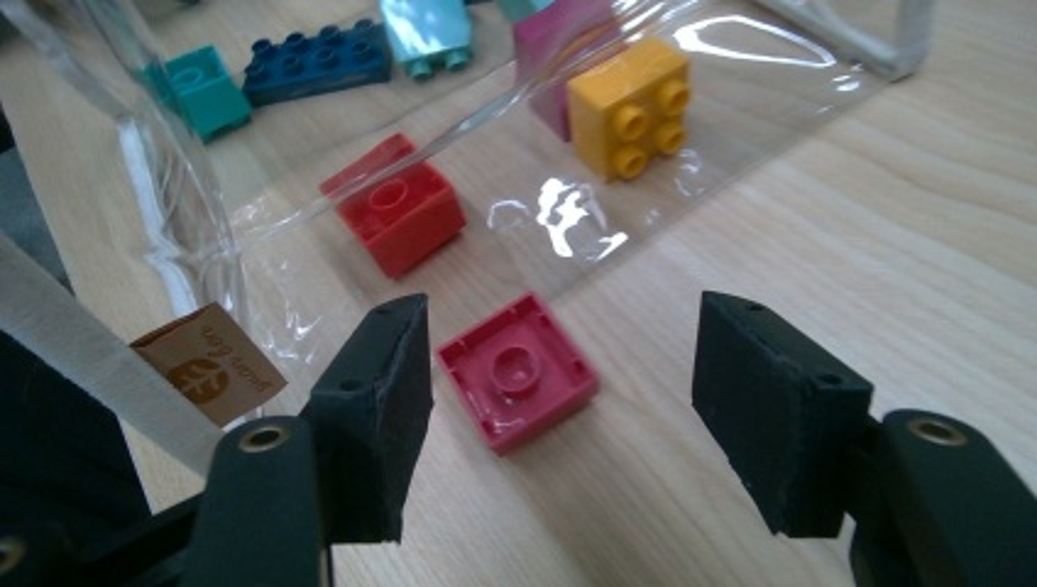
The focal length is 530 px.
Check whether the yellow plastic block located at (632, 94) measures more than 16 millimeters from side to side. (Y/N) Y
Check whether the dark pink square plastic block located at (524, 377) measures more than 10 millimeters from side to side. (Y/N) Y
Check whether the teal square plastic building block located at (211, 99) measures more than 50 millimeters from side to side. (Y/N) N
Camera distance of the yellow plastic block located at (632, 94)? Report lengths in millimeters. Roughly is fine. 151 millimeters
Looking at this picture, how long is the teal square plastic building block located at (211, 99)? Report lengths in millimeters. Roughly is fine. 36 millimeters
